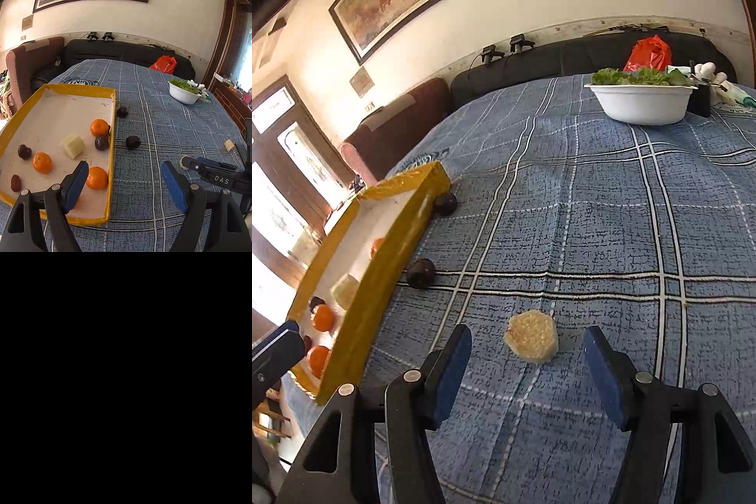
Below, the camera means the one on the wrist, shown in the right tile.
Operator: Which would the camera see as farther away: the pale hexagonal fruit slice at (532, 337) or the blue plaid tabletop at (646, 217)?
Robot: blue plaid tabletop
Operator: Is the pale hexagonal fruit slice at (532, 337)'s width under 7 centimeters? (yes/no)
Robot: yes
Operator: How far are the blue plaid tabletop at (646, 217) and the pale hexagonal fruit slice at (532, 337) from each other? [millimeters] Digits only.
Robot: 126
